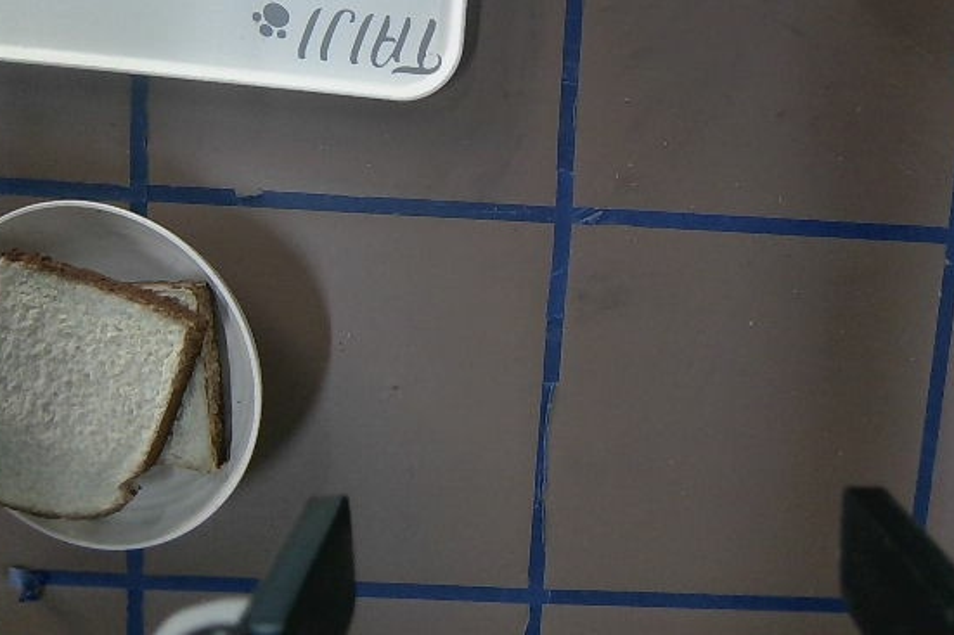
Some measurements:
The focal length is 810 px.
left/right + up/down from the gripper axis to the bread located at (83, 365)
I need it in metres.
left: 0.261 m / down: 0.055 m
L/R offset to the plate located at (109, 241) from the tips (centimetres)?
left: 25.3 cm
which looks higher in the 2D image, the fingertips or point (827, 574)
the fingertips
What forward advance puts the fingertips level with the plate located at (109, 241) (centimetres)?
around 30.0 cm
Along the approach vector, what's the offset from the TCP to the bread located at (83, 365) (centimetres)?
around 28.0 cm
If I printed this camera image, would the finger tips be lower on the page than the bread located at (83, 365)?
yes
